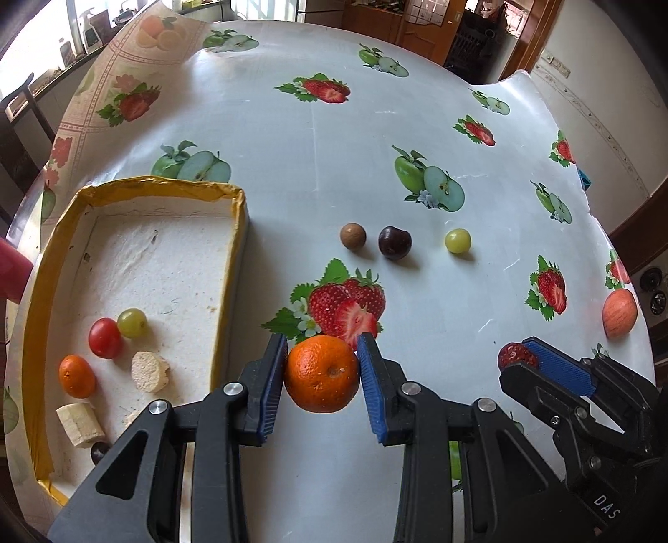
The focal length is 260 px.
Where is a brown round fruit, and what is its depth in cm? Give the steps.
Location: (353, 236)
Opposite edges: (343, 226), (363, 246)
Apparent size = √((363 − 343)² + (246 − 226)²) = 28 px
Real size ≈ 2.2 cm
Depth = focal length × real size ÷ apparent size = 260 × 2.2 ÷ 28 = 20.4 cm
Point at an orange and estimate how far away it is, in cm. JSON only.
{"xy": [321, 378], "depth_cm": 9.8}
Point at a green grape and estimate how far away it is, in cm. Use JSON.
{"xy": [133, 323], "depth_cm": 15.0}
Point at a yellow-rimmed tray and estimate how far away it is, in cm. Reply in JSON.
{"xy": [158, 246], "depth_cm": 19.5}
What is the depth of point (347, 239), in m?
0.205
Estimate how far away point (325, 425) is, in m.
0.158
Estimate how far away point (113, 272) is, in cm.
17.9
